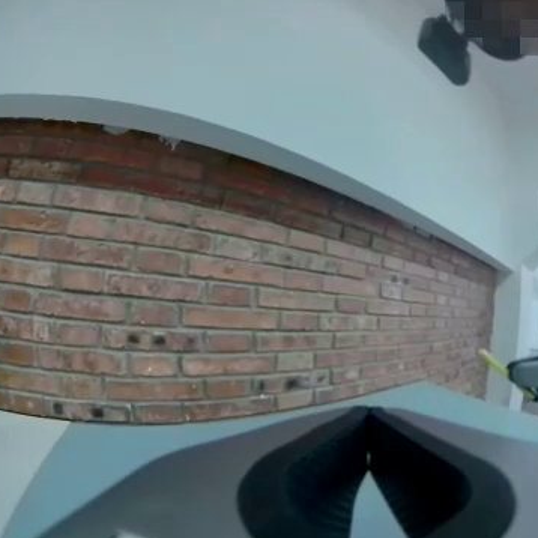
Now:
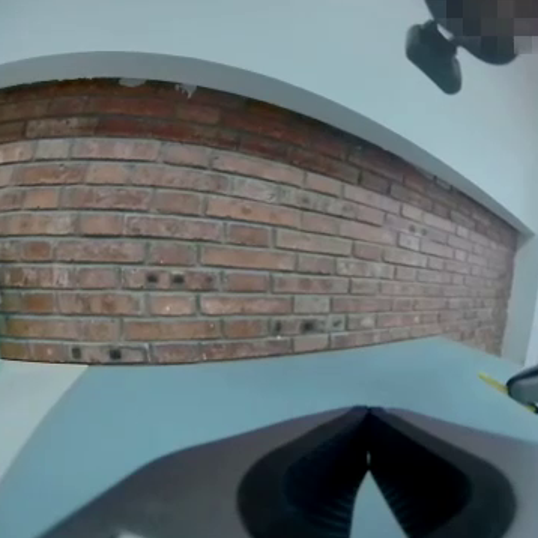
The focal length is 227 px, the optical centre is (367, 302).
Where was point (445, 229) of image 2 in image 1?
[426, 276]
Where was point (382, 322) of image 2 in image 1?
[366, 373]
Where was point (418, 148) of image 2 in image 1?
[398, 203]
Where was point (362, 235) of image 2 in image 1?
[345, 289]
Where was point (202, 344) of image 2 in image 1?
[184, 405]
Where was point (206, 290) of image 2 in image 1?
[188, 351]
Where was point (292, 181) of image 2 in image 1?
[275, 239]
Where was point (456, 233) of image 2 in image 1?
[436, 279]
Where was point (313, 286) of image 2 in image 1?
[296, 343]
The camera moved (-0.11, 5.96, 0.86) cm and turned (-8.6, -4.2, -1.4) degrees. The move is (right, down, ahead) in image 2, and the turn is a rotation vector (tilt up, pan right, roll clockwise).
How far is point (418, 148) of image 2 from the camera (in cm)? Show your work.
In image 1: (398, 203)
Lens distortion: too large to triangulate
Depth by eye ≈ 57.2 cm
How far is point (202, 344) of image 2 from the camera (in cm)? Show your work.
In image 1: (184, 405)
Lens distortion: too large to triangulate
Depth by eye ≈ 46.1 cm
